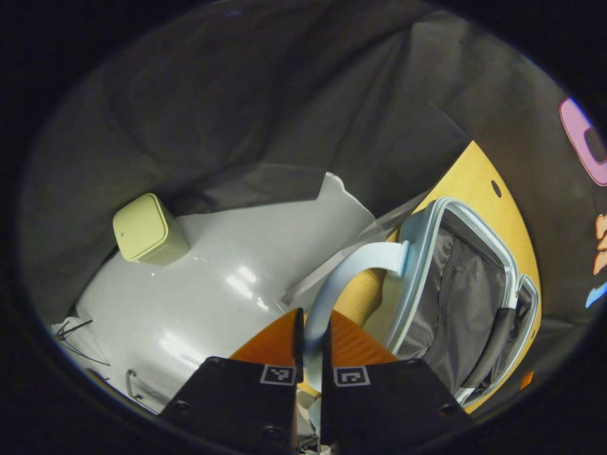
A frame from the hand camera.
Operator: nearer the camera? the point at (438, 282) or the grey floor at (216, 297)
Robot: The point at (438, 282)
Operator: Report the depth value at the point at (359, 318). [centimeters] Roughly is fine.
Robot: 16 cm
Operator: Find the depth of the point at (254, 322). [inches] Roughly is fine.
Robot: 32 in
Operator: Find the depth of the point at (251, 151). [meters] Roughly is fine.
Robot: 0.57 m
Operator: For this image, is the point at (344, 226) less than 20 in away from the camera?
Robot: No
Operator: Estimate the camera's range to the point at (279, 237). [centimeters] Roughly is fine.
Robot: 95 cm
